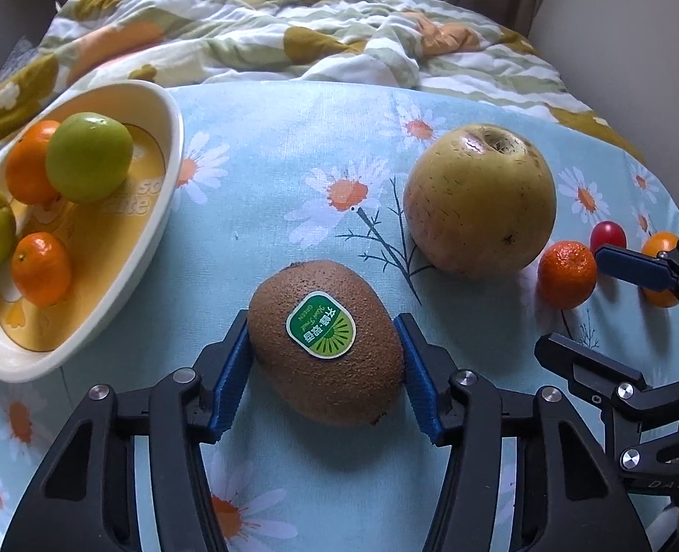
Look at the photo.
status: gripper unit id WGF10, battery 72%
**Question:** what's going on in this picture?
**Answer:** a black gripper with blue pads is holding a brown kiwi over a blue daisy-patterned tablecloth, with other fruit around it and a bowl of fruit on the left.

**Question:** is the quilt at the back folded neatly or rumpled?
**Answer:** rumpled

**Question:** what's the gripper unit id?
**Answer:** WGF10

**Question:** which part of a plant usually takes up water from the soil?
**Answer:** the roots

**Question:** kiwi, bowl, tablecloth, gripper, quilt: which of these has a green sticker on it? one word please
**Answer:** kiwi

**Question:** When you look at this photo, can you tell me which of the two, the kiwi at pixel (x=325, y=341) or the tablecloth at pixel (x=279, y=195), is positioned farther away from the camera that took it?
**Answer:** the tablecloth

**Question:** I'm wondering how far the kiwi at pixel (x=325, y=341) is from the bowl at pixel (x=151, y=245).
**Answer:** 3.0 inches

